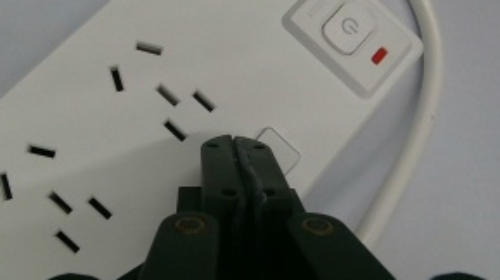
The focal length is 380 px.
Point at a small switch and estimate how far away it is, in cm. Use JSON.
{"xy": [348, 28], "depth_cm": 12.3}
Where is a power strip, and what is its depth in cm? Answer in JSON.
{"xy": [251, 49], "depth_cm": 12.0}
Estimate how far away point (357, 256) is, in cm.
6.6
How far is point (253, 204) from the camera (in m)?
0.082
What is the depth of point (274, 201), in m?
0.077
